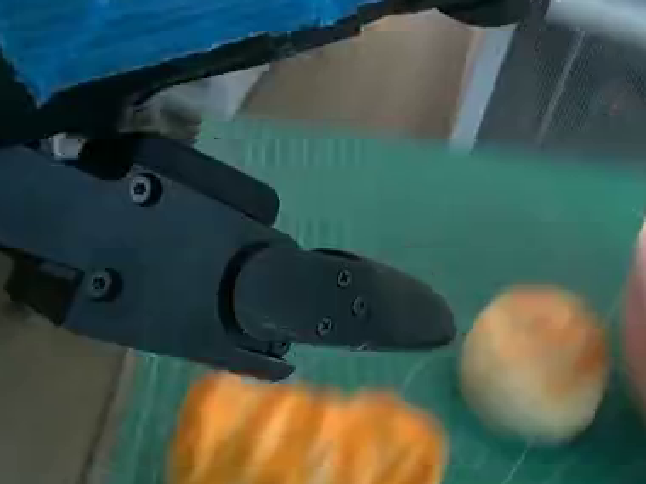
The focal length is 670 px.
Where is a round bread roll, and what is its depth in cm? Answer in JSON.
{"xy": [534, 350], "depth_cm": 33.1}
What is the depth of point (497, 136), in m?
1.082
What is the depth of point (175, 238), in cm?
8.6
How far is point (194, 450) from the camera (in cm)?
25.4
